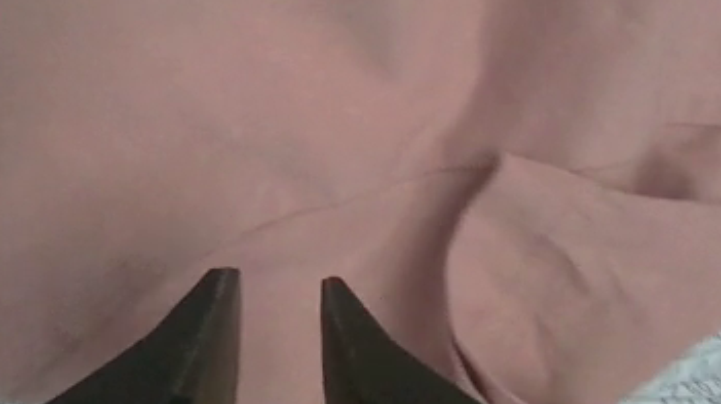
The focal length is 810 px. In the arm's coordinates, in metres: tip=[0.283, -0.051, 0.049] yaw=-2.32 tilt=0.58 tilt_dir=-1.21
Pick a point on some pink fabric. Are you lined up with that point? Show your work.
Pink fabric: at (58, 1)
Spot straight below the gripper: (228, 212)
Gap right in the picture ≈ -0.034 m
Gap up in the picture ≈ 0.049 m
Picture right, in the arm's axes = (cos(yaw), sin(yaw)) = (cos(-2.32), sin(-2.32)) = (-0.681, -0.732)
Picture up, in the arm's axes = (-sin(yaw), cos(yaw)) = (0.732, -0.681)
Move = gap right × picture right + gap up × picture up = -0.034 × (-0.681, -0.732) + 0.049 × (0.732, -0.681) = (0.059, -0.008) m
Target = tip + move = (0.283, -0.051) + (0.059, -0.008) = (0.342, -0.059) m
Distance to move = √(0.059² + (-0.008)²) = 0.060 m
Lined up (within 0.02 m)? 0.060 ≥ 0.02, so no
